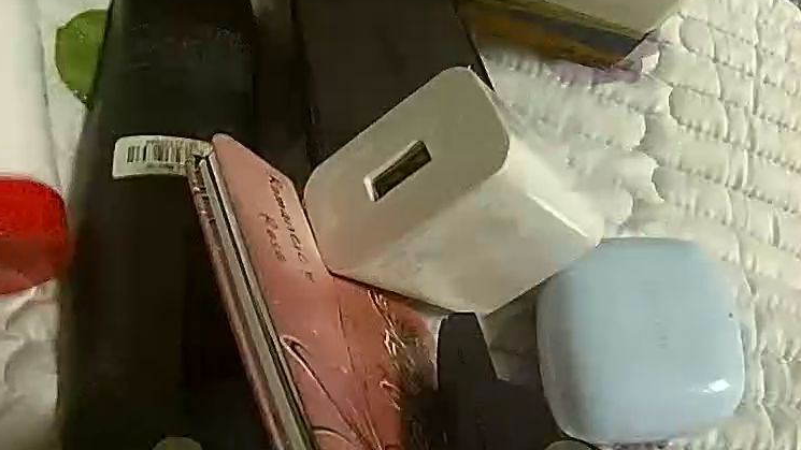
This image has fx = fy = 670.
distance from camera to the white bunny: White bunny not found
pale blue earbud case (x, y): 642,339
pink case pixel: 341,361
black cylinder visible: YES
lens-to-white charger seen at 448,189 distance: 0.102 metres
